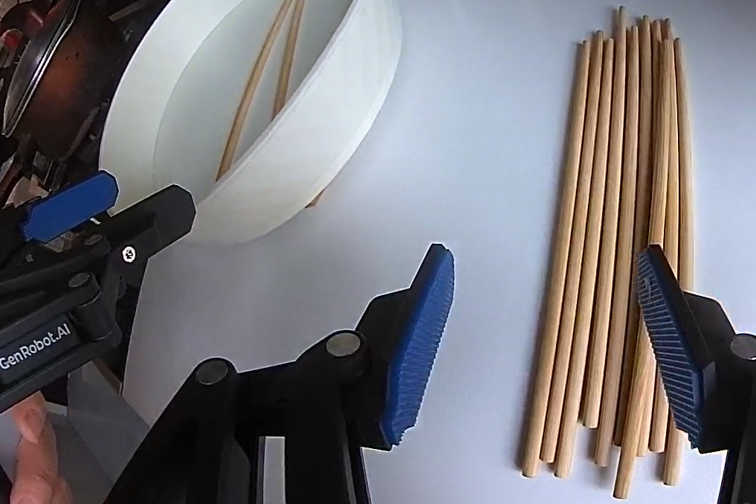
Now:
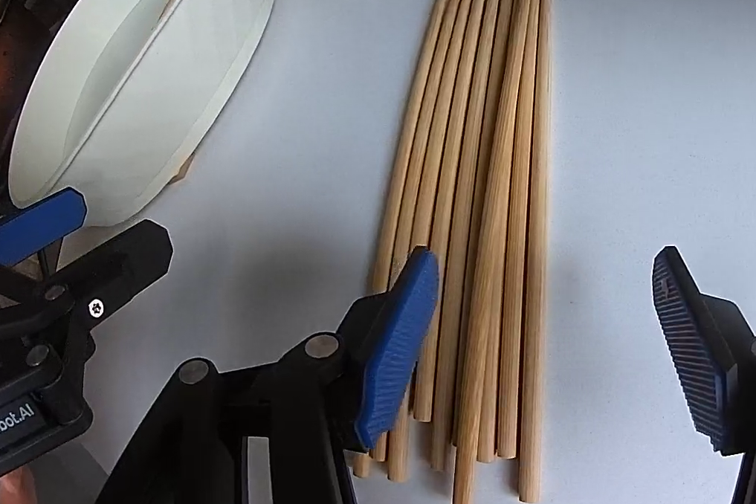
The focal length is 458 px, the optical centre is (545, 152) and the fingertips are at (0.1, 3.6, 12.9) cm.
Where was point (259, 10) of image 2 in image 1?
[393, 49]
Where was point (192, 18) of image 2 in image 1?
[346, 60]
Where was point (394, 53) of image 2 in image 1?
[541, 108]
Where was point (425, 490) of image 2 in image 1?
[586, 483]
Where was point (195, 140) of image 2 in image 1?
[332, 173]
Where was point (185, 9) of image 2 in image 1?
[338, 52]
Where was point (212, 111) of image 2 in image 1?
[351, 147]
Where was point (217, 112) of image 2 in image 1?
[354, 149]
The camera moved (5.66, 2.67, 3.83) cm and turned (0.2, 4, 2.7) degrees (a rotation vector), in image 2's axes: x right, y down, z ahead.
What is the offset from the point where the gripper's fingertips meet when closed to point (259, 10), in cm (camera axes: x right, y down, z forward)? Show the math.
Match in image 1: (393, 49)
Lens distortion: too large to triangulate
Depth ≈ 23.1 cm
Right of the camera ≈ -17.6 cm
Down from the camera ≈ -8.7 cm
From the fingertips = (right, down, depth) - fingertips = (-17.6, -8.7, 23.1) - (0.1, 3.6, 12.9) = (-17.7, -12.3, 10.2) cm
Between the fingers? no
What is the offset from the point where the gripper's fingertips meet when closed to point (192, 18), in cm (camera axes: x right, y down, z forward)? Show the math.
Match in image 1: (346, 60)
Lens distortion: too large to triangulate
Depth ≈ 17.2 cm
Right of the camera ≈ -17.7 cm
Down from the camera ≈ -6.8 cm
From the fingertips = (right, down, depth) - fingertips = (-17.7, -6.8, 17.2) - (0.1, 3.6, 12.9) = (-17.8, -10.4, 4.3) cm
Between the fingers? no
